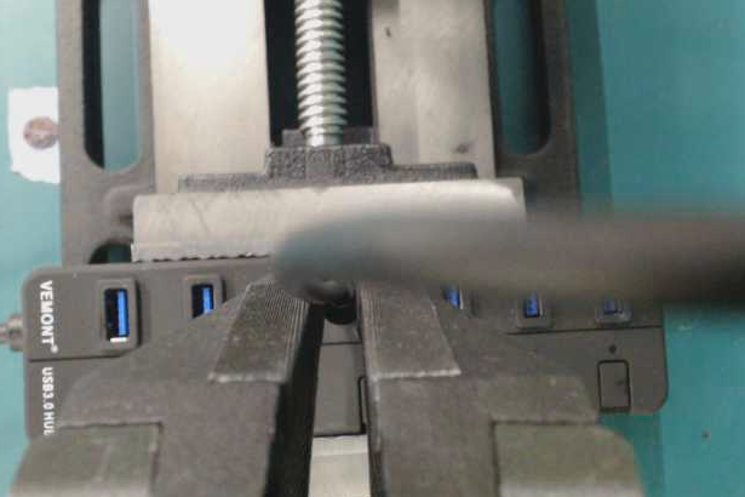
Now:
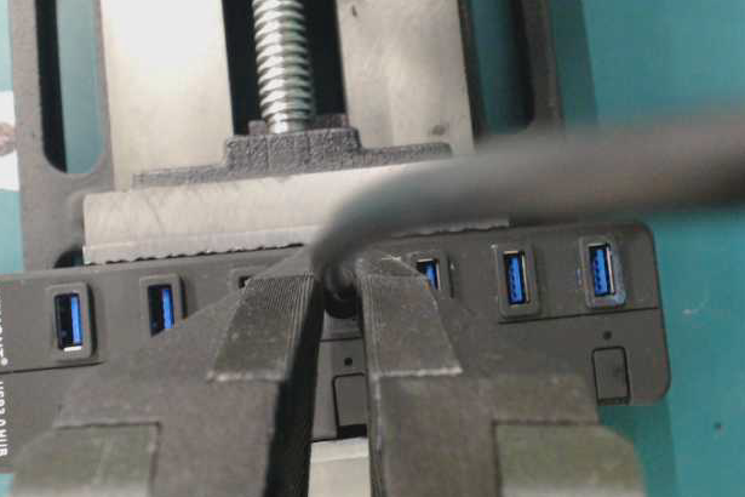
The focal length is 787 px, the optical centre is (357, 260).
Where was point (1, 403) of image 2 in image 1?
[50, 387]
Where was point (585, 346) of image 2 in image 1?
[592, 358]
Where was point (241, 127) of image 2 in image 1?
[276, 136]
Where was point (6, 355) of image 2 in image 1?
[56, 343]
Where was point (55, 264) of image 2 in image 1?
[91, 256]
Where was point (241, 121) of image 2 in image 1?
[276, 130]
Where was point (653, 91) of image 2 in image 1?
[661, 118]
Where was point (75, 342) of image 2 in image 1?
[121, 334]
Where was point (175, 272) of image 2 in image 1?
[216, 272]
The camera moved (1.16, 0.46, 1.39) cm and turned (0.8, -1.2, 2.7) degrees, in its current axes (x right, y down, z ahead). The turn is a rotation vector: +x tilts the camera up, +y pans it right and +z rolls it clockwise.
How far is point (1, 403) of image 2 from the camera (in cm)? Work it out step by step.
Match in image 1: (50, 387)
Lens distortion: small
With the camera's turn undone = (50, 387) rotated by (-0.8, 1.2, -2.7) degrees = (75, 411)
Disparity in x = 75 - 1 = 74 px
Pixels from centre = 75 - 357 = -282 px
Depth = (focal length · move right - pixels from centre · move ahead) / disparity = (787 · 1.16 - (-282) · 1.39) / 74 = (912.92 - (-391.98)) / 74 = 1304.9 / 74 = 17.6 cm
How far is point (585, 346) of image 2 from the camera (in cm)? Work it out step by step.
Match in image 1: (592, 358)
Lens distortion: small
With the camera's turn undone = (592, 358) rotated by (-0.8, 1.2, -2.7) degrees = (615, 358)
Disparity in x = 615 - 585 = 30 px
Pixels from centre = 615 - 357 = 258 px
Depth = (focal length · move right - pixels from centre · move ahead) / disparity = (787 · 1.16 - 258 · 1.39) / 30 = (912.92 - 358.62) / 30 = 554.3 / 30 = 18.5 cm
